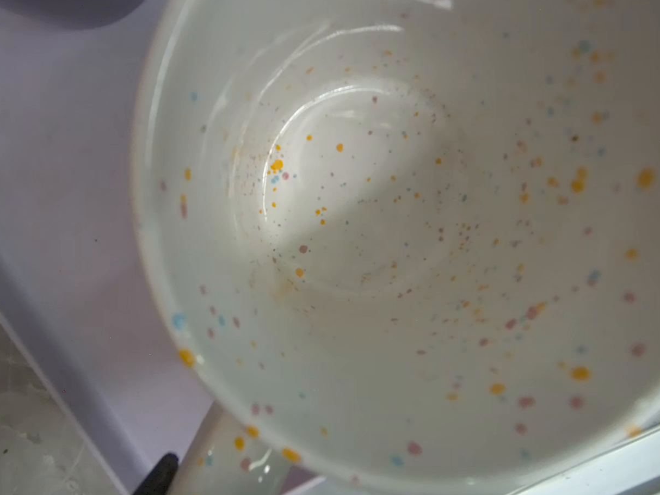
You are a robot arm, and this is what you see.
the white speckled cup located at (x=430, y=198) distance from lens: 14 cm
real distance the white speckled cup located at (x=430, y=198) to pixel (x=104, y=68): 13 cm
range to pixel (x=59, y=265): 14 cm
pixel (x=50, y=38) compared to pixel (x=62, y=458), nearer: pixel (x=50, y=38)
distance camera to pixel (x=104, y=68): 13 cm
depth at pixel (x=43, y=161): 13 cm
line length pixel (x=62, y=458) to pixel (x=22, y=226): 10 cm
